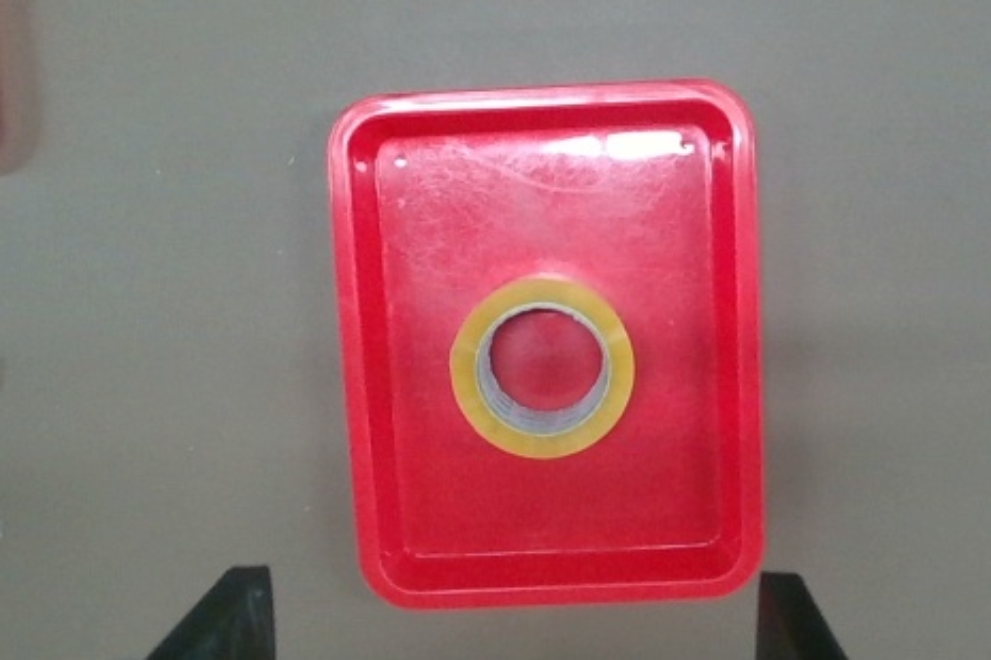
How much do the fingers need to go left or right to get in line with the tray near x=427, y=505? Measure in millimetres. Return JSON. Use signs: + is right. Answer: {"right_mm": -89}
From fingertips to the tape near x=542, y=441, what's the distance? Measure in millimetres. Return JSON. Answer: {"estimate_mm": 345}
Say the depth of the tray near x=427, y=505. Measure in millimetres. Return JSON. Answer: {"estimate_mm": 564}
